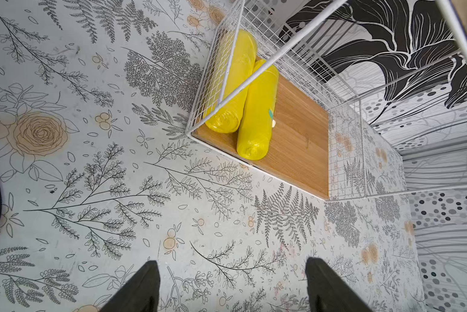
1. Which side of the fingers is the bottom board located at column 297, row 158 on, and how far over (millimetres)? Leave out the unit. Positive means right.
118
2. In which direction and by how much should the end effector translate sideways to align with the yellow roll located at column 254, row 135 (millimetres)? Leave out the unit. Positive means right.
30
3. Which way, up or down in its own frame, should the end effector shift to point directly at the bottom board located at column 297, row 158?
down
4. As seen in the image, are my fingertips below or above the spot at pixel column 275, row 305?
above
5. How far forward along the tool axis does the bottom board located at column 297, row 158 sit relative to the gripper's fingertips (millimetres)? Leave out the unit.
257
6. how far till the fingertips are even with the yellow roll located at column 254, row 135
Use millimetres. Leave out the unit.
179
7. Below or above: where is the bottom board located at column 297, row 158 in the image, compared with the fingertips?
above
